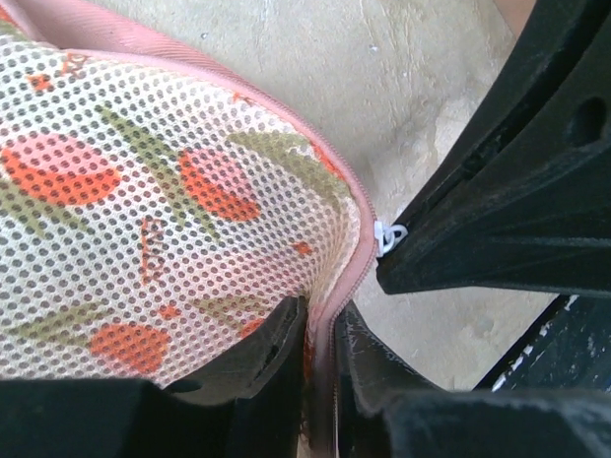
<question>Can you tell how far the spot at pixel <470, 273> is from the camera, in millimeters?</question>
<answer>That's 122 millimeters.</answer>
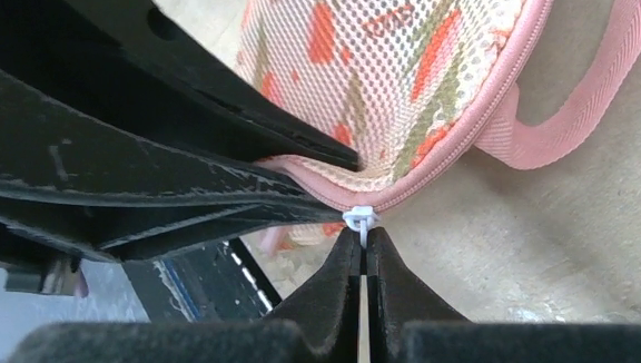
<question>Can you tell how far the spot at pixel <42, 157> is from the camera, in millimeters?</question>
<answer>That's 94 millimeters.</answer>
